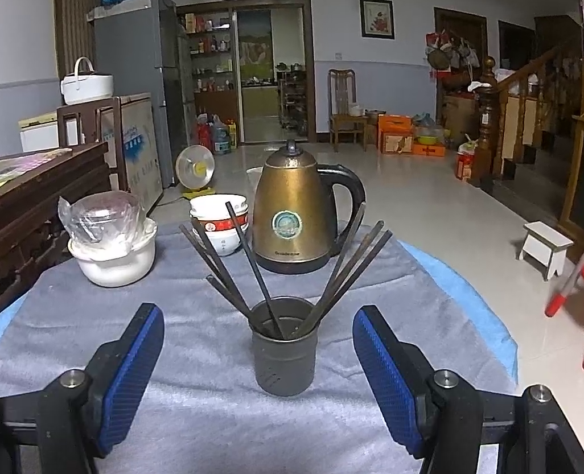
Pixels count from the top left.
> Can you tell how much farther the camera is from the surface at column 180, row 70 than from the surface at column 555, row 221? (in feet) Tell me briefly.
Estimated 4.2 ft.
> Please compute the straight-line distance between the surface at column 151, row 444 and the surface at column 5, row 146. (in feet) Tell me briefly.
Looks like 6.6 ft.
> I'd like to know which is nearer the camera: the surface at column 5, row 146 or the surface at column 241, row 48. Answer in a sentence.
The closer one is the surface at column 5, row 146.
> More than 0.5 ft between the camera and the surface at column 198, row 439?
yes
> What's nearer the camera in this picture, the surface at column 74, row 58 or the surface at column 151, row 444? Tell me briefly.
Closer: the surface at column 151, row 444
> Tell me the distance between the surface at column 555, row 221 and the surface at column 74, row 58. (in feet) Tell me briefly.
Approximately 12.4 ft.
